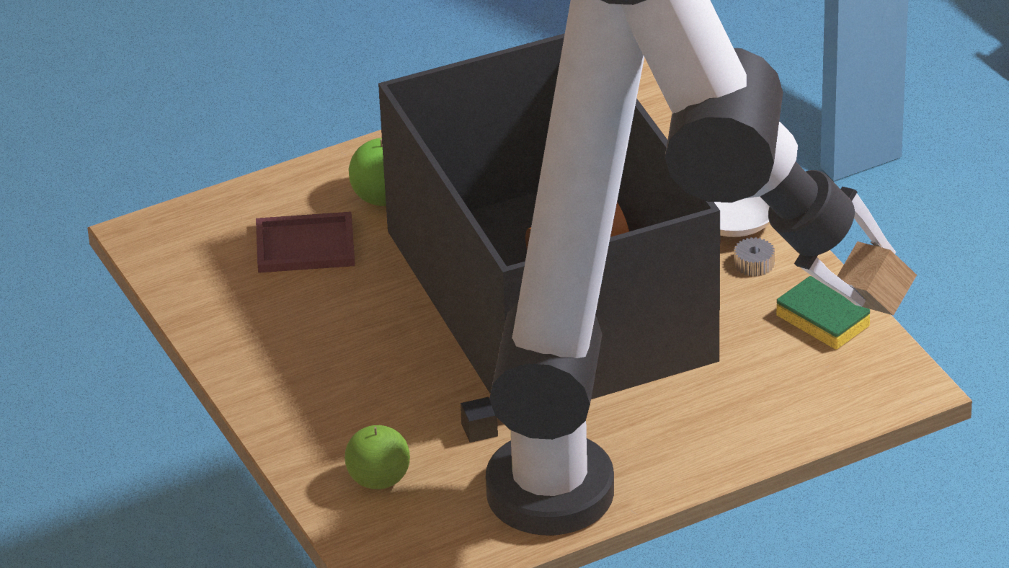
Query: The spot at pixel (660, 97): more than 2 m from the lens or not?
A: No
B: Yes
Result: B
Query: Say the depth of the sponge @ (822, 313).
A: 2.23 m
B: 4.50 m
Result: B
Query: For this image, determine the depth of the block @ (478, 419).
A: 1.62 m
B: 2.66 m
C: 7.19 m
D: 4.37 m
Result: D
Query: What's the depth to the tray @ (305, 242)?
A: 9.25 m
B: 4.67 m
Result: B
